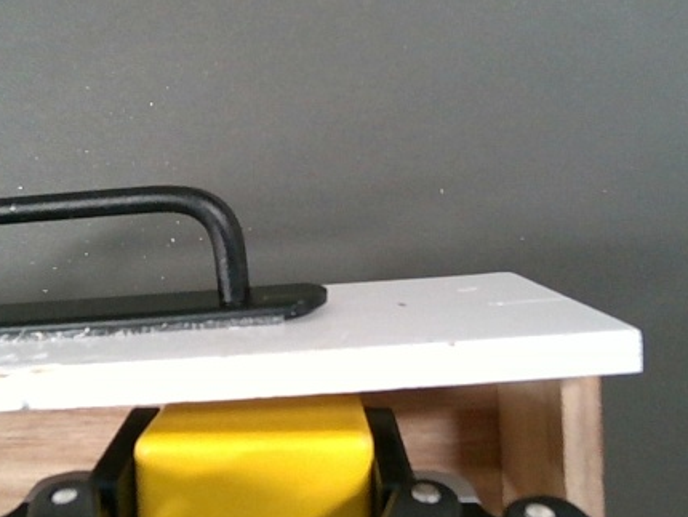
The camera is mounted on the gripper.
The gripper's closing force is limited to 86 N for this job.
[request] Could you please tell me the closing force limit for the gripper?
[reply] The gripper's closing force limit is 86 N.
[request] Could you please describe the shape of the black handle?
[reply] It is a long bar that bends down at a rounded corner to meet a flat base plate.
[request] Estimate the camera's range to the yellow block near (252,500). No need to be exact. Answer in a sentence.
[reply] From where the picture was taken, the yellow block near (252,500) is about 5 inches away.
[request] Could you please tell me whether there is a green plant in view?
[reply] No, there isn't.
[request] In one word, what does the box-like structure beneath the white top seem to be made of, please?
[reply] Wood
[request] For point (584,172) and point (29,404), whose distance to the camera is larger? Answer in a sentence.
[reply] Between point (29,404) and point (584,172), the one that lies farther from the camera is point (584,172).
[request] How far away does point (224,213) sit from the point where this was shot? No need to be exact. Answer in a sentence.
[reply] Point (224,213) lies at roughly 6 inches from the camera.
